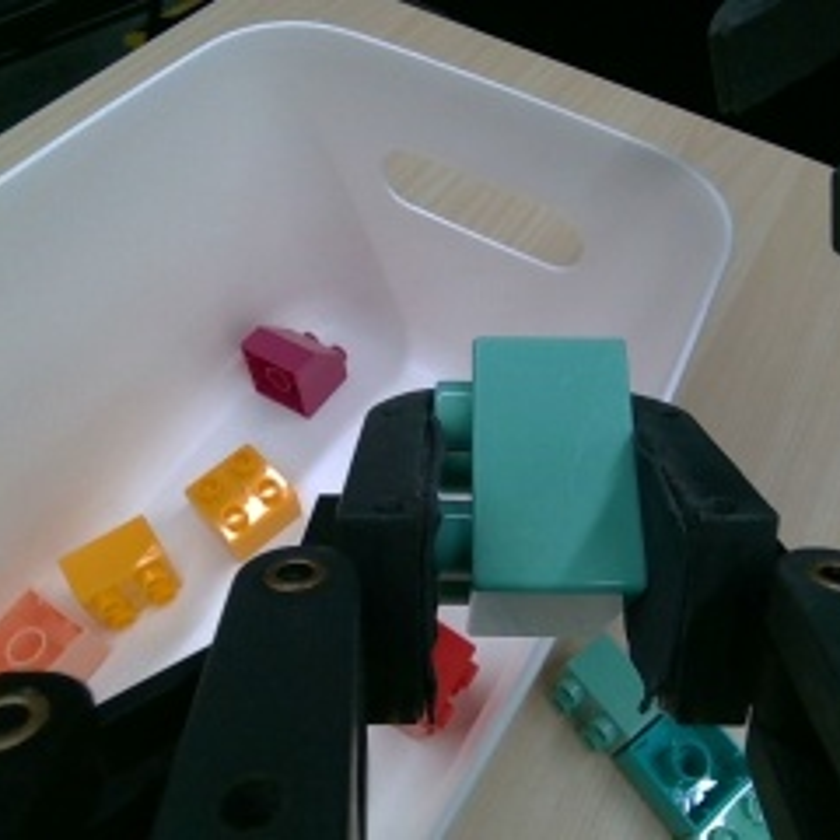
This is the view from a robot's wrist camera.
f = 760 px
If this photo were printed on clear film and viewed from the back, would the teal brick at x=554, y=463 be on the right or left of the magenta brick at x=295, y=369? left
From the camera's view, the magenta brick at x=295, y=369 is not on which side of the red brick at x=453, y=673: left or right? right
